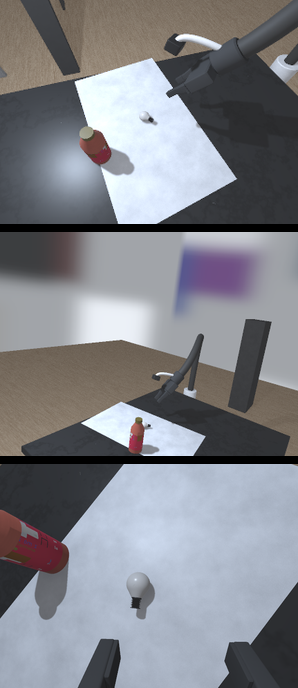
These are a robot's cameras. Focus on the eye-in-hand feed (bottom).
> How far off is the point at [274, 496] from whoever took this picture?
Roughly 22.2 cm
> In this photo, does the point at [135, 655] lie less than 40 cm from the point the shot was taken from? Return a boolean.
True
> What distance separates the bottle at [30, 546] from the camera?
Roughly 22.0 cm
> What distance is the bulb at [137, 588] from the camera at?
Roughly 21.0 cm
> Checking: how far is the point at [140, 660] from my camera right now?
Roughly 21.8 cm
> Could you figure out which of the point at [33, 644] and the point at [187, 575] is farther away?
The point at [33, 644]
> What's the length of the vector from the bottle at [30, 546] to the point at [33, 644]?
Roughly 15.5 cm
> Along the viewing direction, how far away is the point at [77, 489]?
Roughly 31.8 cm
